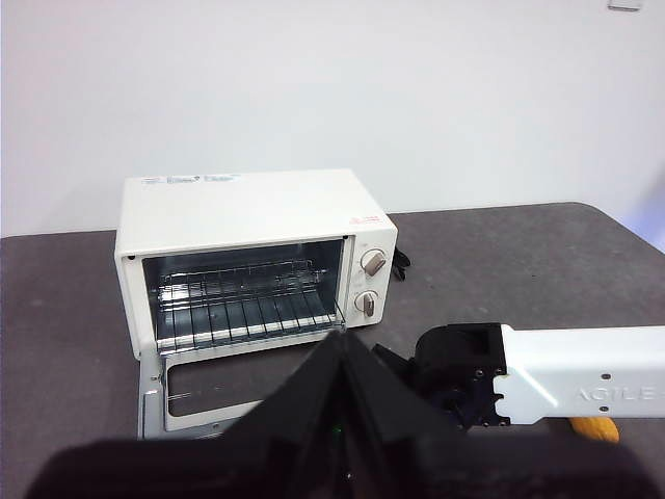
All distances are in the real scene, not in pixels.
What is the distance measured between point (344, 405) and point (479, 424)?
1.017 feet

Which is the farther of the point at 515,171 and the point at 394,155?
the point at 515,171

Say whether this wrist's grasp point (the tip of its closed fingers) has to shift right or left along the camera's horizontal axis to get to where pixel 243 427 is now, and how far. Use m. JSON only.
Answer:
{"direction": "left", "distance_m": 0.018}

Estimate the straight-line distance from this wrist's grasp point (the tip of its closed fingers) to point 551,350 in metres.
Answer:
0.28

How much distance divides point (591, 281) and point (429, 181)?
0.40 meters

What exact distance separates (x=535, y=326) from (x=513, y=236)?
1.031 feet

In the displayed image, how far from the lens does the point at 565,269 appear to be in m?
0.97

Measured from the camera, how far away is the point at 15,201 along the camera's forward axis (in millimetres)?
875

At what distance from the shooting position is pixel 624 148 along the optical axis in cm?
120.2

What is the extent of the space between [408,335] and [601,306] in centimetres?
38.8

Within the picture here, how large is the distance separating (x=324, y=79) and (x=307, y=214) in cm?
38.2

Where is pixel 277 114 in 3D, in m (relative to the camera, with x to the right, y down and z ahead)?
(-0.122, -0.265, 0.924)

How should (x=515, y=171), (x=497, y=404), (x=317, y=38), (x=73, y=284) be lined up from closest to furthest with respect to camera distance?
(x=497, y=404)
(x=73, y=284)
(x=317, y=38)
(x=515, y=171)

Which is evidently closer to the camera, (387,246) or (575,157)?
(387,246)

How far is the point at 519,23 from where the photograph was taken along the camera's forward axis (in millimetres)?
951

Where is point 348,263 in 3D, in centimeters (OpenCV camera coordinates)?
(1.2, 1.9, 65.7)

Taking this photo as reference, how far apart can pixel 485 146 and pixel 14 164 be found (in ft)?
3.12

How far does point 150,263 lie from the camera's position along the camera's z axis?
632 millimetres

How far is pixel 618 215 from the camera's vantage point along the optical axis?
1.33 metres

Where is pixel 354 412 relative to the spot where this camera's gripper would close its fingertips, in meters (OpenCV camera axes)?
(0.002, 0.005, -0.023)

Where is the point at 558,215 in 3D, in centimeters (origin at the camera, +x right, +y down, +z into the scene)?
(54.4, -8.6, 118.2)

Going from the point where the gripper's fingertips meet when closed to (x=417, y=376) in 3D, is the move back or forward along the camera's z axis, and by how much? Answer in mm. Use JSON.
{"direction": "forward", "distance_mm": 270}

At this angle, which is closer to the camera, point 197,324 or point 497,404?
point 497,404

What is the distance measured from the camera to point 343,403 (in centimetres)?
11.4

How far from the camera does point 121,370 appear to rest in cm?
65.8

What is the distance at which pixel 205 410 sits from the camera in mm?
616

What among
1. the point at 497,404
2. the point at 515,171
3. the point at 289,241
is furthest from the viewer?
the point at 515,171
